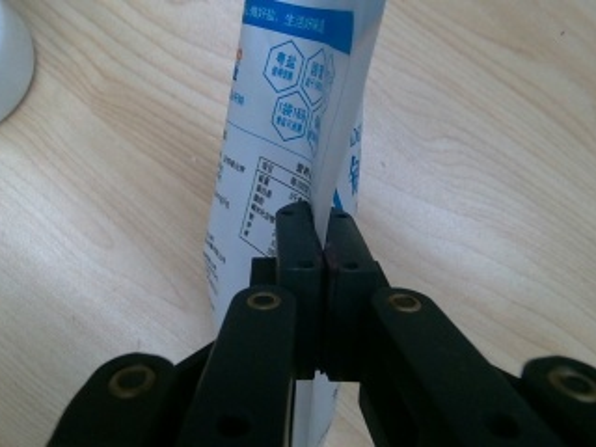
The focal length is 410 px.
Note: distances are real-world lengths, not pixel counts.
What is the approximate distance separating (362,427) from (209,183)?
0.491 ft

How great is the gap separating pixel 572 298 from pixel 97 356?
25.6cm

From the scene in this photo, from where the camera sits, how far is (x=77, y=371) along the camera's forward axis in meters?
0.196

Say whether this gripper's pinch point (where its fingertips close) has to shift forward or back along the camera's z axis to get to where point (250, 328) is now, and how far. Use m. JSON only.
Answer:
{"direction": "back", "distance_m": 0.047}

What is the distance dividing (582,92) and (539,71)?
28 mm

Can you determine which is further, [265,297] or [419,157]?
[419,157]

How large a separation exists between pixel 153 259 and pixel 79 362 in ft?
0.205

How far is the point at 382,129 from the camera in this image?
0.223 meters

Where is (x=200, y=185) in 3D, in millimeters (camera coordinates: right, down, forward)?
(-51, -20, 209)

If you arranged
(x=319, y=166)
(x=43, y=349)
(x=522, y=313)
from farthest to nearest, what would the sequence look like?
(x=522, y=313) > (x=43, y=349) > (x=319, y=166)

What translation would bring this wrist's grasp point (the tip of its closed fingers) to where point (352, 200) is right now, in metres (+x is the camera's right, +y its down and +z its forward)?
(0.015, -0.014, 0.025)

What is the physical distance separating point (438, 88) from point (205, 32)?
131 millimetres

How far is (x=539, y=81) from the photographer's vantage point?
236 mm

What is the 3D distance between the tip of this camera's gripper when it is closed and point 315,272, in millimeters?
33

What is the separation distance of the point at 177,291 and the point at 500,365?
177 mm

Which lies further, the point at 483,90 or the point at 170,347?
the point at 483,90

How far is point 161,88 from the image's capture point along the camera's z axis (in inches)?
8.24

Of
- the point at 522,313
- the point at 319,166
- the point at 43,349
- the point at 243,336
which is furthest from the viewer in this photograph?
the point at 522,313

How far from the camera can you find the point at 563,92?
23.7 cm

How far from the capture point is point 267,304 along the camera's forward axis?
0.240 ft

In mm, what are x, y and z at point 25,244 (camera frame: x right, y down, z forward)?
(-138, 11, 196)

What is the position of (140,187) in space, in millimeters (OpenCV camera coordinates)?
(-81, -19, 205)

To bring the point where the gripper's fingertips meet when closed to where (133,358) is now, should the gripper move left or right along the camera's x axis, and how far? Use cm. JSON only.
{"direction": "left", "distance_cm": 2.8}

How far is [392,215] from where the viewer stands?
0.725 feet

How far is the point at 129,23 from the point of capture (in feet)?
0.686

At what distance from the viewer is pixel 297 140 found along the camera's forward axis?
12.5cm

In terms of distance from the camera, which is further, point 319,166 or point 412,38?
point 412,38
